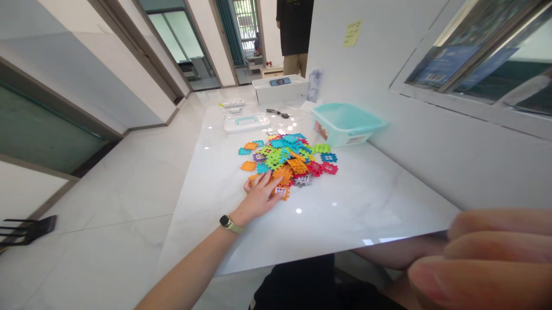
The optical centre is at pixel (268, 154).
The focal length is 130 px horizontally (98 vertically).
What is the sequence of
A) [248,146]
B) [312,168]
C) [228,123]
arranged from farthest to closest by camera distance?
1. [228,123]
2. [248,146]
3. [312,168]

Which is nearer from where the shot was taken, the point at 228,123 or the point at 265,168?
the point at 265,168

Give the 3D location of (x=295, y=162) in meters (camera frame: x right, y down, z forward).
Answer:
(0.078, 0.032, 0.392)

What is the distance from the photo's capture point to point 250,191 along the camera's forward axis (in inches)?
14.44

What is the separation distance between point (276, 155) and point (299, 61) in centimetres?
176.5

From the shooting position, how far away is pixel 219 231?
28.6 centimetres

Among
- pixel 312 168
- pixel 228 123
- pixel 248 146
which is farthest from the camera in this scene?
pixel 228 123

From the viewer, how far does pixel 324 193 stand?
37.3 centimetres

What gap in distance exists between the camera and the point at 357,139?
0.48m

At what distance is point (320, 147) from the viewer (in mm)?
517

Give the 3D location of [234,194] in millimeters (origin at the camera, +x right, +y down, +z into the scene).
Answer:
(-103, 162, 407)

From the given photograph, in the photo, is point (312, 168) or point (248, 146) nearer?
point (312, 168)

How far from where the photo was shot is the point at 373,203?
1.121 ft

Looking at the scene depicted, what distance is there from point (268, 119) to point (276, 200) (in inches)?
21.66

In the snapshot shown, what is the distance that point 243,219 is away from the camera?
298 millimetres

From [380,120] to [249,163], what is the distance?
48.3 centimetres

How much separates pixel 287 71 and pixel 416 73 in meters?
1.69

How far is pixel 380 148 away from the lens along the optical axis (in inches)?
18.67

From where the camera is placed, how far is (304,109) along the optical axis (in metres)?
0.78

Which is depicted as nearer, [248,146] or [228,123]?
[248,146]

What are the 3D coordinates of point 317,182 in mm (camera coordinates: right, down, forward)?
(147, 113, 400)

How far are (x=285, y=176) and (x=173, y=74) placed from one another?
399.4 cm

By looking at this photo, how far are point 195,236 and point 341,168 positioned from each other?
1.588 ft
